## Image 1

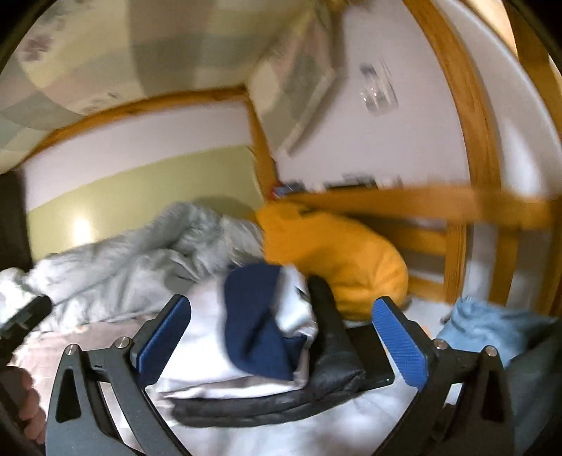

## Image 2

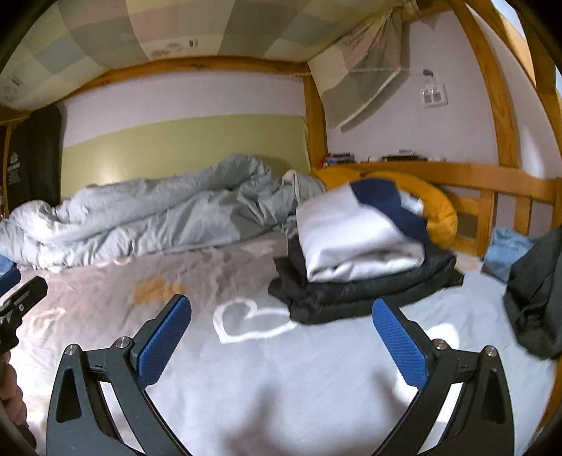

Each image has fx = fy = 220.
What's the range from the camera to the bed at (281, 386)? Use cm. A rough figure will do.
I'd say 18 centimeters.
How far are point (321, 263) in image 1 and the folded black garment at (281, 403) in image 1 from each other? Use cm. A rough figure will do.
Just about 26 centimeters.
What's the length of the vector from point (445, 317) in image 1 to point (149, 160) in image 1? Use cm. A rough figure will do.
approx 128 centimeters
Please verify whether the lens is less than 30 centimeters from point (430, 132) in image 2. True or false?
false
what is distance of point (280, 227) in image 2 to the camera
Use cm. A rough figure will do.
Around 82 centimeters.
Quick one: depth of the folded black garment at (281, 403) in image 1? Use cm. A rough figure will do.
That's 20 centimeters.
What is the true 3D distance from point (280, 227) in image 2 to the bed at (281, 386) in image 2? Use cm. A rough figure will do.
It's about 66 centimeters.
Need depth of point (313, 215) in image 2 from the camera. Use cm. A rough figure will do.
I'd estimate 36 centimeters.
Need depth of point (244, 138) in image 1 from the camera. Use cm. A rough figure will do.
I'd estimate 109 centimeters.
